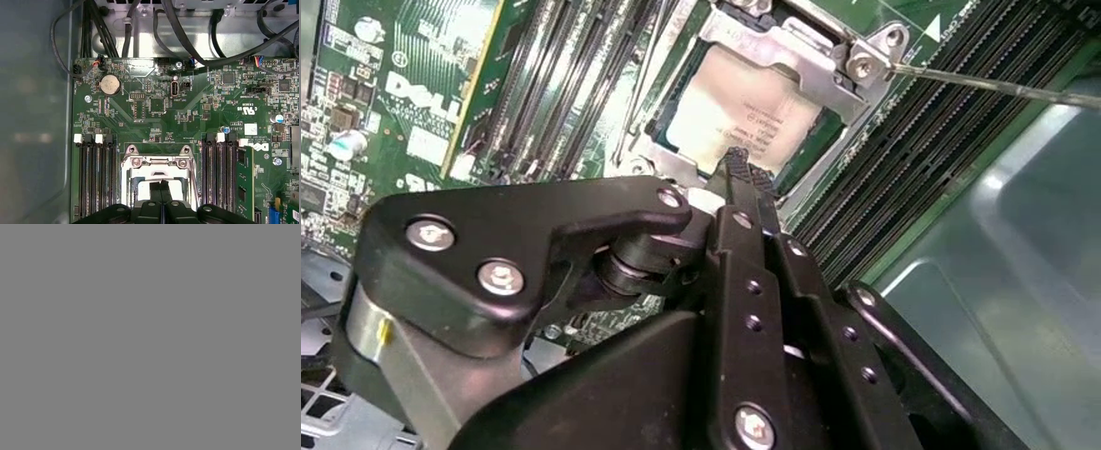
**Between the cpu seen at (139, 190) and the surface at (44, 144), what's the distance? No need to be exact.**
10 centimetres

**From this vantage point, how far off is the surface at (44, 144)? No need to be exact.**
15 centimetres

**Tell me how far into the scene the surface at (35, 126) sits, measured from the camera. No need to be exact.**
14 centimetres

